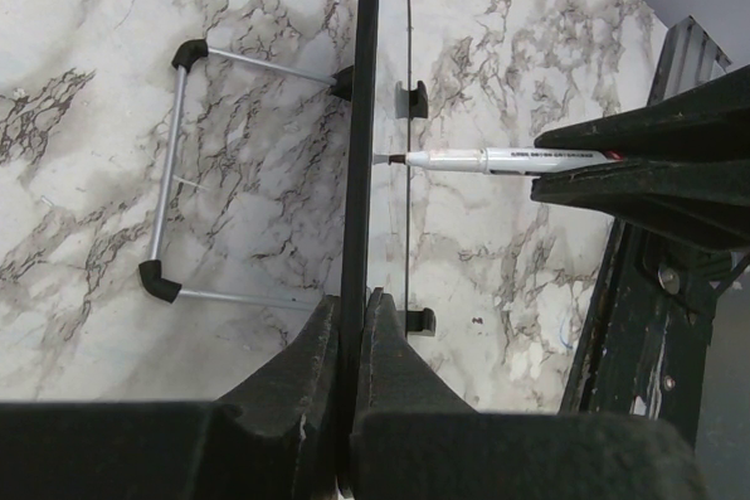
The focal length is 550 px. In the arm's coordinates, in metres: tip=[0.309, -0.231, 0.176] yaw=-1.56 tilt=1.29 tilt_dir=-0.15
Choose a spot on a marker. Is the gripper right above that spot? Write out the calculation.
Marker: pixel (496, 161)
Spot straight below the gripper: (216, 377)
Offset right in the image ~ 0.057 m
Offset up in the image ~ 0.059 m
Image right, in the arm's axes = (cos(yaw), sin(yaw)) = (cos(-1.56), sin(-1.56)) = (0.011, -1.000)
Image up, in the arm's axes = (-sin(yaw), cos(yaw)) = (1.000, 0.011)
Move = offset right * image right + offset up * image up = 0.057 * (0.011, -1.000) + 0.059 * (1.000, 0.011) = (0.060, -0.056) m
New position = tip + move = (0.309, -0.231) + (0.060, -0.056) = (0.369, -0.287) m
Length of the move = sqrt(0.060**2 + (-0.056)**2) = 0.082 m
Lined up (within 0.02 m)? 0.082 >= 0.02, so no
